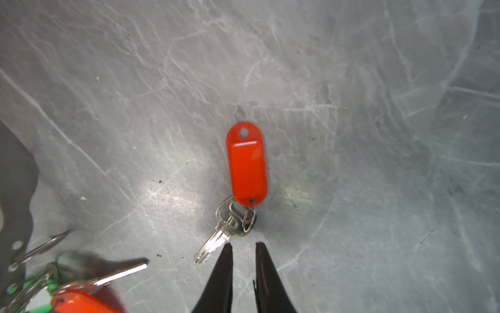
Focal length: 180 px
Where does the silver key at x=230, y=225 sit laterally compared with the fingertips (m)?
Left by 0.008 m.

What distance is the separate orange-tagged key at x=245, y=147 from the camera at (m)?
0.104 m.

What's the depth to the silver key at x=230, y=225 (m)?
0.116 m.

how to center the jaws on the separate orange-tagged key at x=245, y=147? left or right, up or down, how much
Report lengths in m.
Right by 0.002 m and up by 0.042 m.

